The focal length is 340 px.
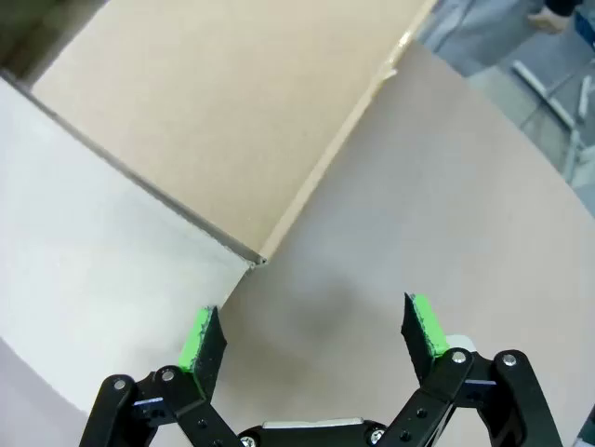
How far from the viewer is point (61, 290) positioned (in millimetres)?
134

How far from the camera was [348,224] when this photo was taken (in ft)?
0.839

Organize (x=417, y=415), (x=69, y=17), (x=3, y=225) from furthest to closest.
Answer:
(x=69, y=17) → (x=3, y=225) → (x=417, y=415)

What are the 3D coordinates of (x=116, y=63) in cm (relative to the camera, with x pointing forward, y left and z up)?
(14.5, 9.4, 8.8)

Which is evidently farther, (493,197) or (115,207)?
(493,197)

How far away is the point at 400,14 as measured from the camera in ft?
0.522

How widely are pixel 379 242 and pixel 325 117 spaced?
13.3 centimetres

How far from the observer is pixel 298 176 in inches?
5.80

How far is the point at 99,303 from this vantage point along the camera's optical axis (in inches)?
5.39

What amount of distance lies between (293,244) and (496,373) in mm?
180

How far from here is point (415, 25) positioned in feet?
0.535

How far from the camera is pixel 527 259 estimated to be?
0.273 metres

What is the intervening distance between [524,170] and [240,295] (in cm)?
29.3

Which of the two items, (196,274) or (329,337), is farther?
(329,337)

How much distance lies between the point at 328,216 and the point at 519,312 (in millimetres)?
206

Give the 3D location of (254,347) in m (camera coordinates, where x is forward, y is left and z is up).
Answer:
(0.239, 0.031, -0.085)

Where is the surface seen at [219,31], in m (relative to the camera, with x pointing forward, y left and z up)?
(0.151, 0.040, 0.103)

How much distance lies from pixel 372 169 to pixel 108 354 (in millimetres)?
223

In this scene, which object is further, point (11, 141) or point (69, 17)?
point (69, 17)

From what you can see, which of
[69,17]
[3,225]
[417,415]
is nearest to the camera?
[417,415]

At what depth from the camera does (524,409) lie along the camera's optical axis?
6.7 cm

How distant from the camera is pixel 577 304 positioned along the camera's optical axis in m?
0.278
